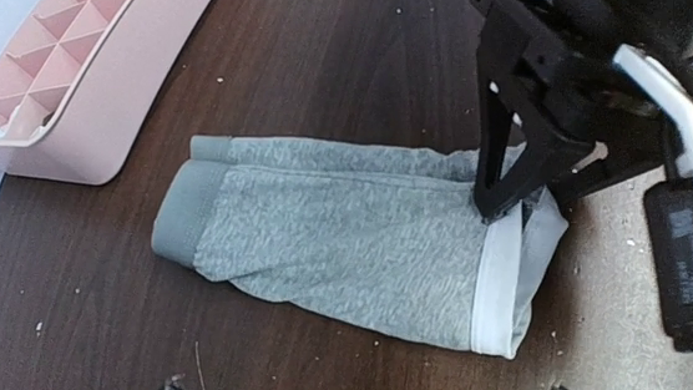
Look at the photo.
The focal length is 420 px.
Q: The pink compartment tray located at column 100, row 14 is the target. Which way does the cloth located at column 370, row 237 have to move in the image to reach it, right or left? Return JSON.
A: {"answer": "left"}
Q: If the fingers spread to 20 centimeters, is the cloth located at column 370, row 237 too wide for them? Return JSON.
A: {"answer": false}
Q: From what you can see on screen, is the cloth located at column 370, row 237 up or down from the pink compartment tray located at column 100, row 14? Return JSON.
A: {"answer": "down"}
